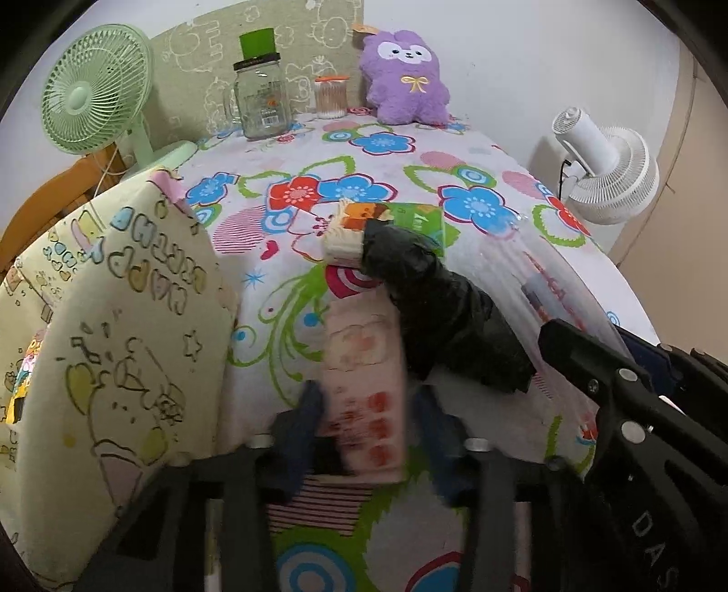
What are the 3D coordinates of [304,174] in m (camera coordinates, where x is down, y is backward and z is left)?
(-0.149, -0.258, 0.064)

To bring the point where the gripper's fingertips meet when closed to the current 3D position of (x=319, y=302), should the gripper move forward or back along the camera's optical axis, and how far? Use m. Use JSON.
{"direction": "forward", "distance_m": 0.031}

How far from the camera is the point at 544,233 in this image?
0.201 m

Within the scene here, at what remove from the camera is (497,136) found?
518 millimetres

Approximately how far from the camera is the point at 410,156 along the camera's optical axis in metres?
0.279

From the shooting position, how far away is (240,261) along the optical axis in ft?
0.606

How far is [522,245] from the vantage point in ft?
0.362

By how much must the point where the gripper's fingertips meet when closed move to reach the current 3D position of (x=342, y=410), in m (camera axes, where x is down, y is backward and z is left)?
(0.003, 0.019, 0.010)

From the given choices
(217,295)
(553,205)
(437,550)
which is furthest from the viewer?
(553,205)

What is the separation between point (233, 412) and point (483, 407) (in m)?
0.124

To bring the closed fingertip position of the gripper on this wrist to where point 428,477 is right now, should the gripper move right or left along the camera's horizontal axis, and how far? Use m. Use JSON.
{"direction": "right", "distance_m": 0.027}

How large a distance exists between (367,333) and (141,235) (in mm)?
104

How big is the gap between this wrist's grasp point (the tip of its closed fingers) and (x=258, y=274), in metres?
0.106

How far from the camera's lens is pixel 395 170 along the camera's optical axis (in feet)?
0.839

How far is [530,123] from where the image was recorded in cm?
48.0

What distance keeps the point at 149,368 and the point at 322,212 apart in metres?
0.180

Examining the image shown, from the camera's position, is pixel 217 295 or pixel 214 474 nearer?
pixel 214 474

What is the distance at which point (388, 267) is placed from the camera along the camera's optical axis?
0.365 feet

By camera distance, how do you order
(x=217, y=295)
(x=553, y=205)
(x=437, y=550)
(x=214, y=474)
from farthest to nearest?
1. (x=553, y=205)
2. (x=217, y=295)
3. (x=437, y=550)
4. (x=214, y=474)

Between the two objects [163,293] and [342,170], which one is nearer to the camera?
[163,293]

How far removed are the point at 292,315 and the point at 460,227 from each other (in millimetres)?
141

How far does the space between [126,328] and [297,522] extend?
3.96 inches

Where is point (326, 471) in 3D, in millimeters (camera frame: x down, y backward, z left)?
(62, -101, 16)

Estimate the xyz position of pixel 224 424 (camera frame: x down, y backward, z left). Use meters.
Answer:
(0.053, -0.120, 0.071)

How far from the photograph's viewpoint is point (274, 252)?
188 mm

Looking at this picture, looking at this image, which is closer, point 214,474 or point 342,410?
point 214,474

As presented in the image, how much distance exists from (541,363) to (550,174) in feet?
2.651
